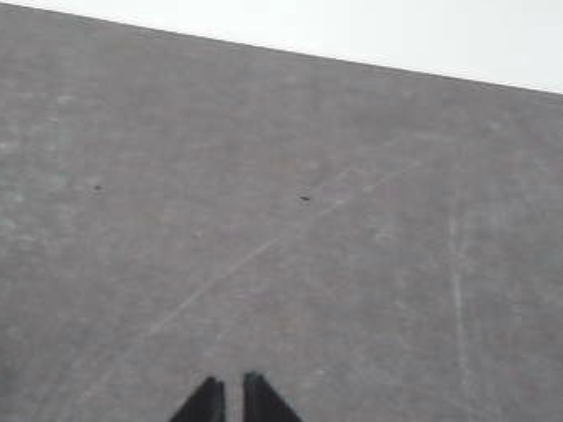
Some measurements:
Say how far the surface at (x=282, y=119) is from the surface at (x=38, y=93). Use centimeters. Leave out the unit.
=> 18.0
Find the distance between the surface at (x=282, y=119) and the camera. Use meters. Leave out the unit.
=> 0.569
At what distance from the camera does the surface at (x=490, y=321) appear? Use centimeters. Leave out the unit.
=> 38.8
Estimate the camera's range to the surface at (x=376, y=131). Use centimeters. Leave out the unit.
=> 58.4
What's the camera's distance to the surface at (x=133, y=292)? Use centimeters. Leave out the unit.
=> 35.0
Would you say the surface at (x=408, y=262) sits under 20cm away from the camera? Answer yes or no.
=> No.
